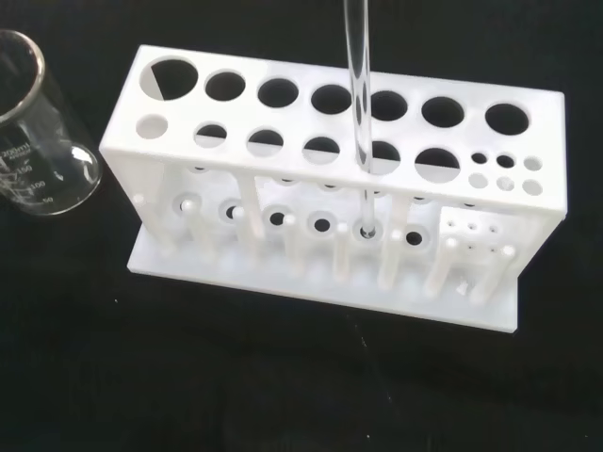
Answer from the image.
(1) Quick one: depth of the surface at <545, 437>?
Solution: The camera is 0.301 m from the surface at <545, 437>.
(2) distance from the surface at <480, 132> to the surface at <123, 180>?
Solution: Looks like 0.187 m.
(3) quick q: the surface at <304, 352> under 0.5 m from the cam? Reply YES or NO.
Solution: YES
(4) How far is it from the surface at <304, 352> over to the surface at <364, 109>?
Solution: 0.146 m or so.
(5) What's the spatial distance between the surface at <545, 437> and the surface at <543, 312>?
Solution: 0.069 m
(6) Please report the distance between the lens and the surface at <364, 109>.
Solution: It's 0.250 m away.
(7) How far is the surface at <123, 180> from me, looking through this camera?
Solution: Somewhere near 0.312 m.
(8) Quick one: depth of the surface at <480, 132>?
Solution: Around 0.284 m.
